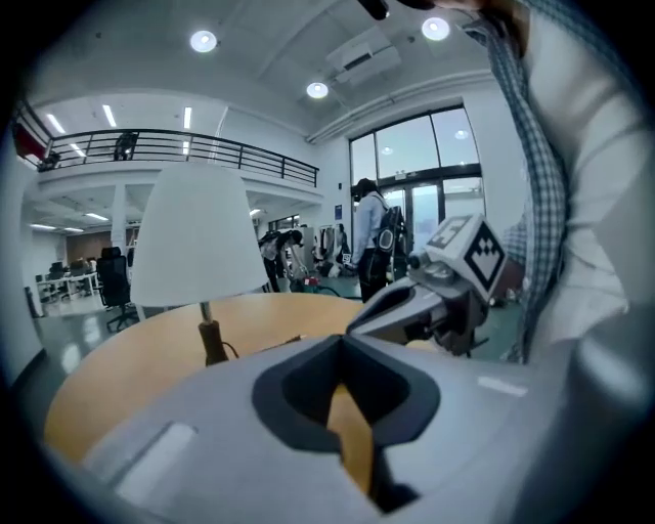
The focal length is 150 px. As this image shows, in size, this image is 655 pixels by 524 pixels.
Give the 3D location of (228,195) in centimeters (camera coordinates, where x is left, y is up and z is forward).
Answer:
(13.0, 8.2, 16.3)

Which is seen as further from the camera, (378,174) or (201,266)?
(378,174)

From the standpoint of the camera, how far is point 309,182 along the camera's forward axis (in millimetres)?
4469

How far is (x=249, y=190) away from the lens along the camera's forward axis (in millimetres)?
3083

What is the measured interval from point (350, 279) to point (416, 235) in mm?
1868

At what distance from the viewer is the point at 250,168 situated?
3.16 m

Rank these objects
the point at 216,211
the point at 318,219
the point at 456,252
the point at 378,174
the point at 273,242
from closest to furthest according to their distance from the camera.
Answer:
the point at 456,252
the point at 216,211
the point at 273,242
the point at 378,174
the point at 318,219

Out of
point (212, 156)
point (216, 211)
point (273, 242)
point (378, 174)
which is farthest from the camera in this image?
point (378, 174)

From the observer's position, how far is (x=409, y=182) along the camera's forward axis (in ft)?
10.04

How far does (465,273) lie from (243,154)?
4438 millimetres

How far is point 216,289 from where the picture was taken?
5.53 inches

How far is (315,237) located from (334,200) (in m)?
1.32

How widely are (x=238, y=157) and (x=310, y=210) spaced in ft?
8.95

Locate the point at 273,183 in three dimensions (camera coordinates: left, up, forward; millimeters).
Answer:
(1433, 1907, 3405)

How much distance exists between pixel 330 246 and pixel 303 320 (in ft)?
12.56

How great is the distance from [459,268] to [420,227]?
3.56 meters

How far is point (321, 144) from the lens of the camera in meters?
4.33

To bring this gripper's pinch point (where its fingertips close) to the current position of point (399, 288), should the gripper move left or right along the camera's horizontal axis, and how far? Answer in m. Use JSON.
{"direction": "right", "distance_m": 0.081}

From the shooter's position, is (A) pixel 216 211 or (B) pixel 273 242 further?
(B) pixel 273 242

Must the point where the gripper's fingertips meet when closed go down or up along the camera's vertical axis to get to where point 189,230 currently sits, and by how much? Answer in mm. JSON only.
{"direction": "up", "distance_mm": 86}

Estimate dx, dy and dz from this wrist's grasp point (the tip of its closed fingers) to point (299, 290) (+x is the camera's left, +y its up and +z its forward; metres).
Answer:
(0.506, -0.386, 2.168)

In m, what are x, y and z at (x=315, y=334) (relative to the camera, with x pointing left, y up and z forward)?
(0.046, -0.202, 0.400)

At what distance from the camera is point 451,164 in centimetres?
234.4

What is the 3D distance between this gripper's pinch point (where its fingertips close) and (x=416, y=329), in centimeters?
8.2

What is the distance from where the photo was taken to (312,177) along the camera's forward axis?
14.853 ft

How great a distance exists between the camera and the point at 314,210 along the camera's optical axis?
4.92 meters
